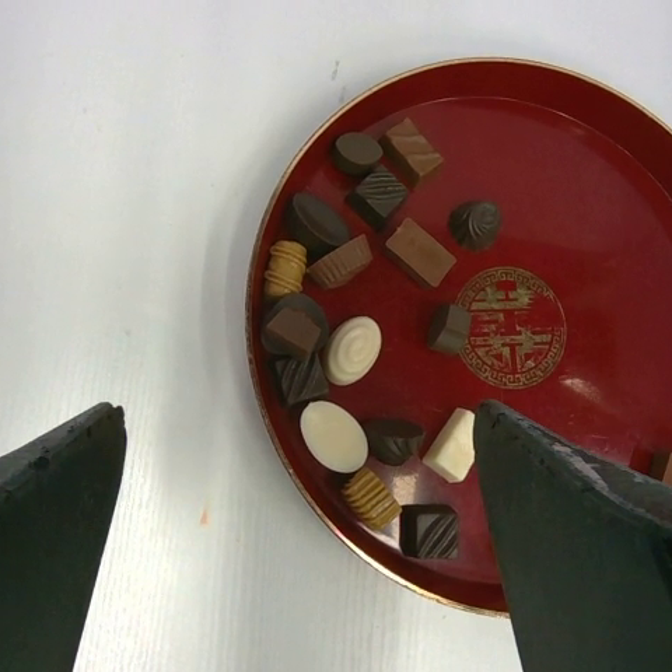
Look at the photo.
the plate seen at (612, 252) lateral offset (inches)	7.4 to the right
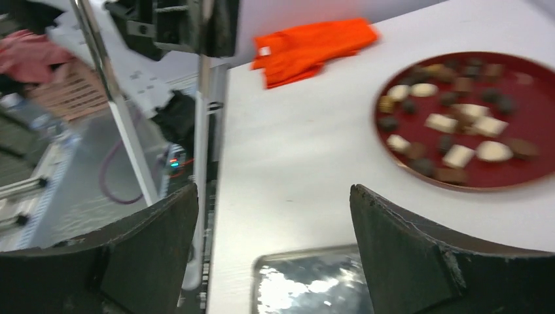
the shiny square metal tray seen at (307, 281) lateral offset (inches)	1.9 to the right
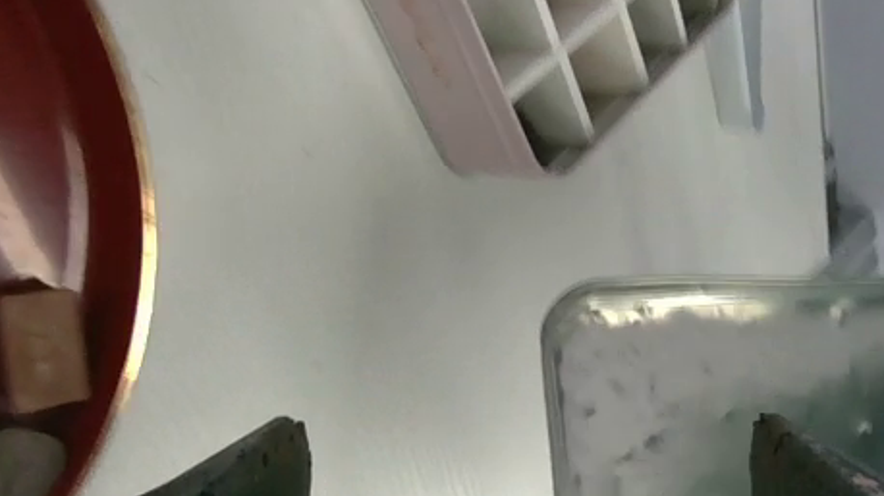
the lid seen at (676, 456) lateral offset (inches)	1.7 to the right
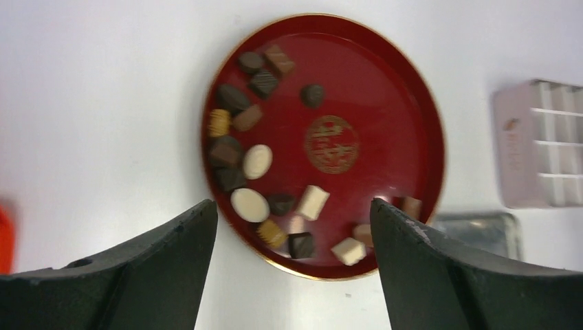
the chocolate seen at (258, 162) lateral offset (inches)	1.5 to the left
